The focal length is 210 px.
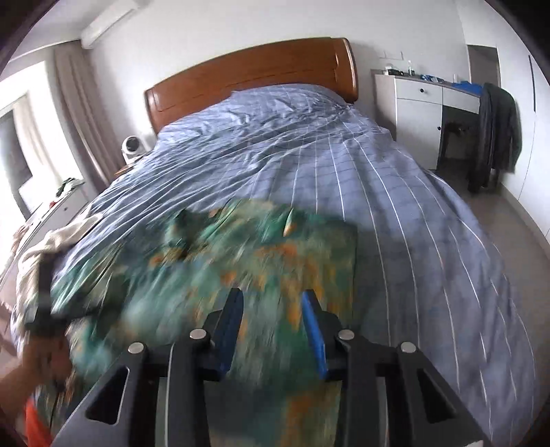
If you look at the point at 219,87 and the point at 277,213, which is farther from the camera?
the point at 219,87

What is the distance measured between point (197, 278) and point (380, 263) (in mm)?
251

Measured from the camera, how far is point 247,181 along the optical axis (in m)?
0.54

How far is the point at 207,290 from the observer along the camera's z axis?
0.26 meters

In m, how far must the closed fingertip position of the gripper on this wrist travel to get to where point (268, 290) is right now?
0.11

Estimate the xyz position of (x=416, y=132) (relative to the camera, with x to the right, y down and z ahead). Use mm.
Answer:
(1036, -755, 1111)

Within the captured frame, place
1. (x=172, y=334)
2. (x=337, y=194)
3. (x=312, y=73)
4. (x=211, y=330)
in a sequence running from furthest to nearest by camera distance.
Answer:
1. (x=312, y=73)
2. (x=337, y=194)
3. (x=172, y=334)
4. (x=211, y=330)

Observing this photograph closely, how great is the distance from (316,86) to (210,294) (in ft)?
4.98

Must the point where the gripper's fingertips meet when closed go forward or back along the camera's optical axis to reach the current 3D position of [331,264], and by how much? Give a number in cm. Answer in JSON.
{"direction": "forward", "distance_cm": 10.7}

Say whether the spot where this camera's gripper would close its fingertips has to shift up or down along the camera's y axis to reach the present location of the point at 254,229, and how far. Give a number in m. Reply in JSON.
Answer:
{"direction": "up", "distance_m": 0.049}

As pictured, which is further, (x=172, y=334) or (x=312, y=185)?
(x=312, y=185)

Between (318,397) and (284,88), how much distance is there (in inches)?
60.41

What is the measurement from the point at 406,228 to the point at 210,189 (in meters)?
0.49

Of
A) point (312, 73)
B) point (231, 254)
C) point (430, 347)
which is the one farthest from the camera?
point (312, 73)

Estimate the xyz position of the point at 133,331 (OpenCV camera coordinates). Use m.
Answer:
(-0.194, 0.132, 0.229)

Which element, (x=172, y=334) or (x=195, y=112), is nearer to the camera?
(x=172, y=334)

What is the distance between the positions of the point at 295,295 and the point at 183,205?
0.43m

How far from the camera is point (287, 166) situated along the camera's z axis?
557 mm

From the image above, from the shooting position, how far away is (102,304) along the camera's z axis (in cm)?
27.6

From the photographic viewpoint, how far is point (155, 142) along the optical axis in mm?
1856

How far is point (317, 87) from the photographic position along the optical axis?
1166 millimetres

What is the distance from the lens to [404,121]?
1.09 metres

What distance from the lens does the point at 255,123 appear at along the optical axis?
1.09m

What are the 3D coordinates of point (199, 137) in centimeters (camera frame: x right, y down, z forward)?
(-46.1, -64.0, 118.7)

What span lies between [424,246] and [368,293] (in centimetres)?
11.7

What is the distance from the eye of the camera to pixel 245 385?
156 mm

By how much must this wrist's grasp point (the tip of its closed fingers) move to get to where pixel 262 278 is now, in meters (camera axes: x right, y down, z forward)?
(-0.013, 0.013, 0.121)
